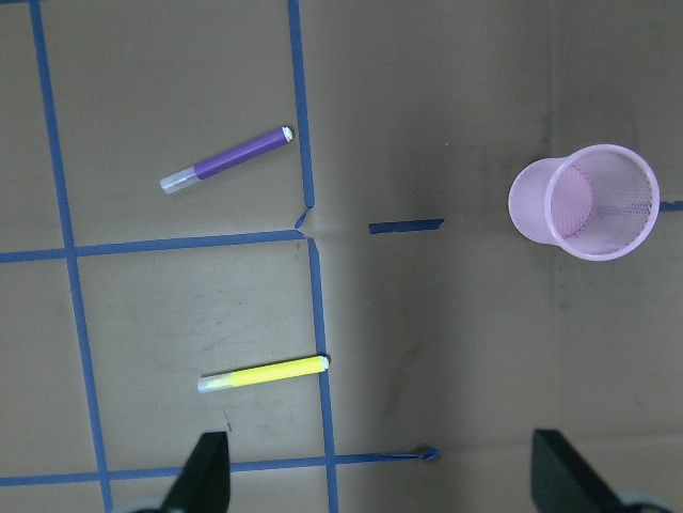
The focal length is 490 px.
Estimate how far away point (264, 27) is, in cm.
45.9
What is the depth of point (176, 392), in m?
0.507
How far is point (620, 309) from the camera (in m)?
0.496
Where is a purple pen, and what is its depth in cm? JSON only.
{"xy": [281, 136], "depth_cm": 46.4}
